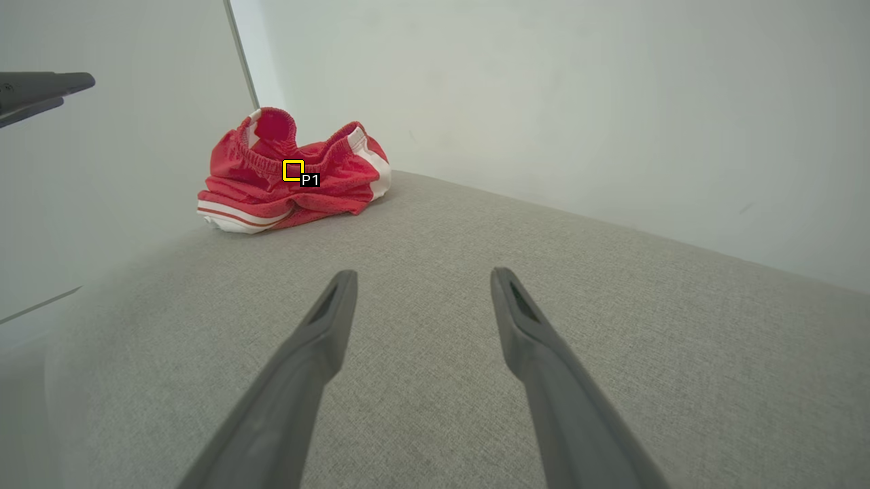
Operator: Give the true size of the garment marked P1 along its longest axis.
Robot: 21.6 cm
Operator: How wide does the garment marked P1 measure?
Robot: 13.0 cm
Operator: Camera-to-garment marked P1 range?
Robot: 35.2 cm
